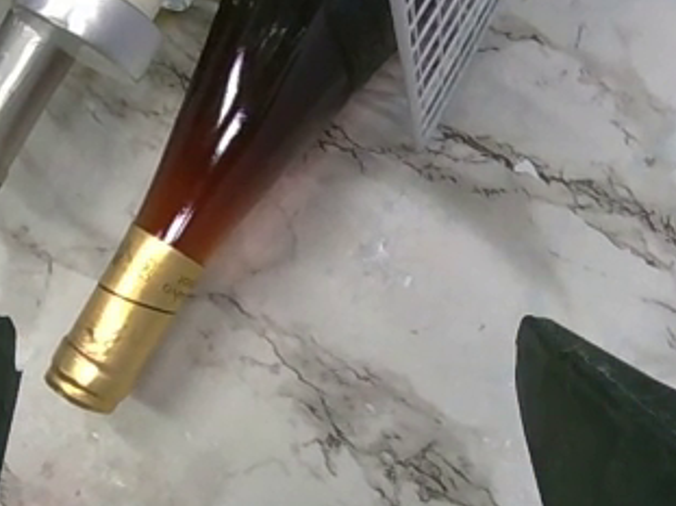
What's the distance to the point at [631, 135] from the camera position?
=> Approximately 32.1 centimetres
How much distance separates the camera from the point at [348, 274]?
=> Approximately 32.3 centimetres
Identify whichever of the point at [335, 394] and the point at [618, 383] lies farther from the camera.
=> The point at [335, 394]
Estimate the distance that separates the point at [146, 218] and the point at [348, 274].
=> Approximately 8.0 centimetres
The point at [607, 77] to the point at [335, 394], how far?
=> Approximately 15.8 centimetres
